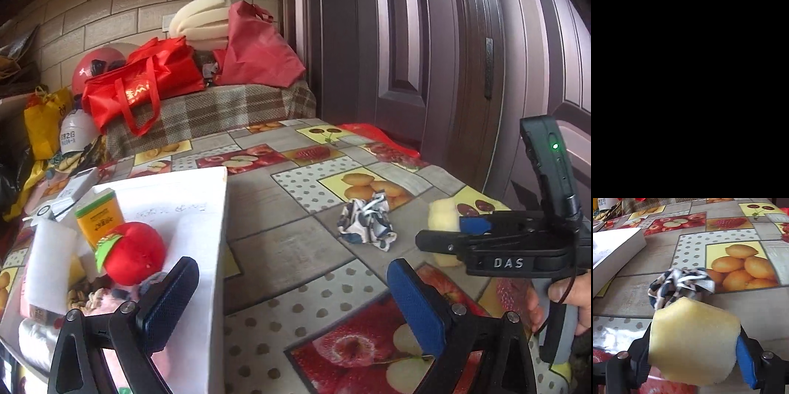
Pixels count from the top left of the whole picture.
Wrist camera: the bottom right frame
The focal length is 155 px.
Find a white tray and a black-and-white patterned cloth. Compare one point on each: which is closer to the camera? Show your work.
White tray: pixel (614, 264), depth ≈ 24.5 cm
Black-and-white patterned cloth: pixel (680, 283), depth ≈ 16.0 cm
Comparison: 16.0 < 24.5
Closer: black-and-white patterned cloth
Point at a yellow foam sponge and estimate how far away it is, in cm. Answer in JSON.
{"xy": [694, 340], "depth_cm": 9.0}
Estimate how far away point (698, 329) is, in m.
0.093
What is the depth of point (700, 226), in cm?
34.1
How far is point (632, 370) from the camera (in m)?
0.066
